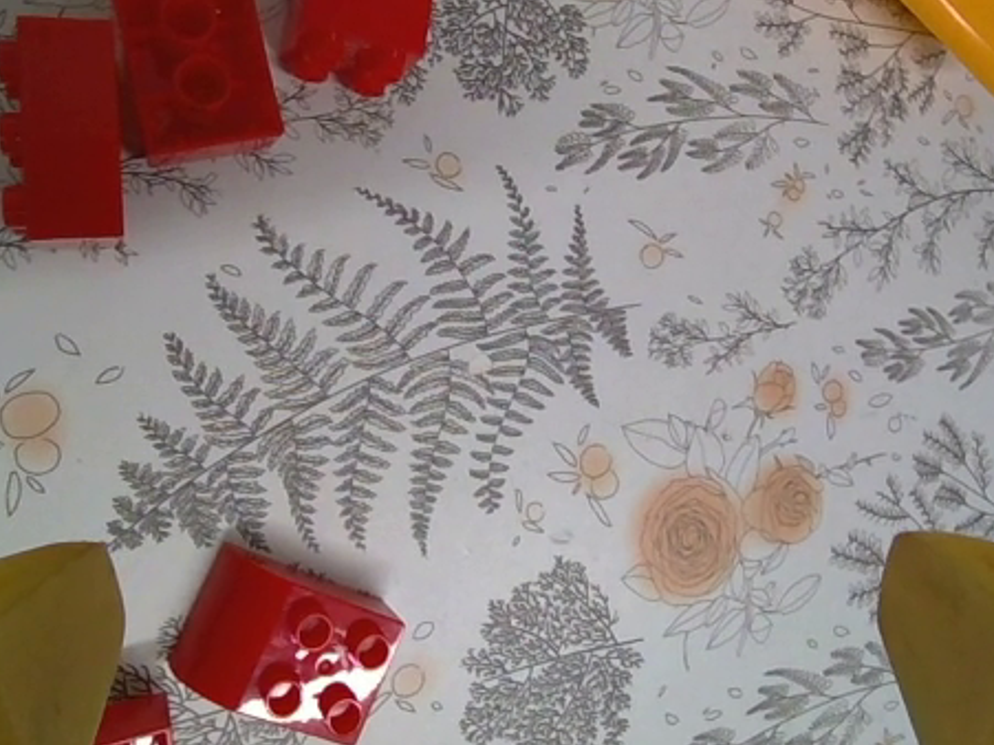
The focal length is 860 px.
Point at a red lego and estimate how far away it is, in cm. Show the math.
Position in the image: (287, 646)
Edge pixels: (190, 611), (379, 683)
Size in pixels = √((379 − 190)² + (683 − 611)²) = 202 px
True size ≈ 5.0 cm
Distance from the camera = focal length × true size ÷ size in pixels = 860 × 5.0 ÷ 202 = 21.3 cm
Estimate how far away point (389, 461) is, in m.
0.237
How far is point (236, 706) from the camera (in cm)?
19.9
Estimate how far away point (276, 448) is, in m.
0.225
